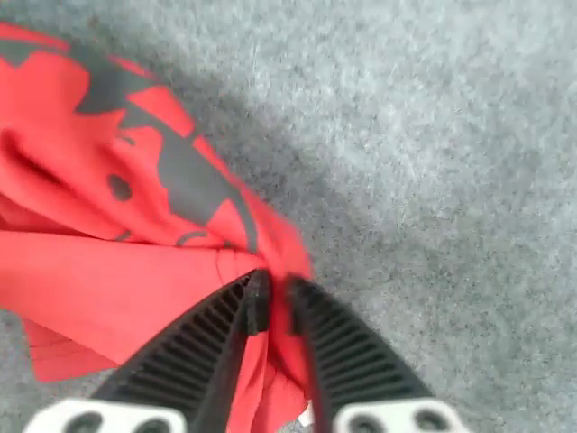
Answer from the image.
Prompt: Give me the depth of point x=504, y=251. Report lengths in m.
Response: 0.199 m

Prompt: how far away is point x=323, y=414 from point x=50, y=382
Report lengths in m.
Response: 0.170 m

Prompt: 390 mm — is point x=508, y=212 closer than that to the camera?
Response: yep

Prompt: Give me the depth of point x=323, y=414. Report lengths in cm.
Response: 7.8 cm

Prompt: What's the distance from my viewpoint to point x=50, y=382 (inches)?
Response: 7.5 in

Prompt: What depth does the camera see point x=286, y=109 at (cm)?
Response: 18.4 cm

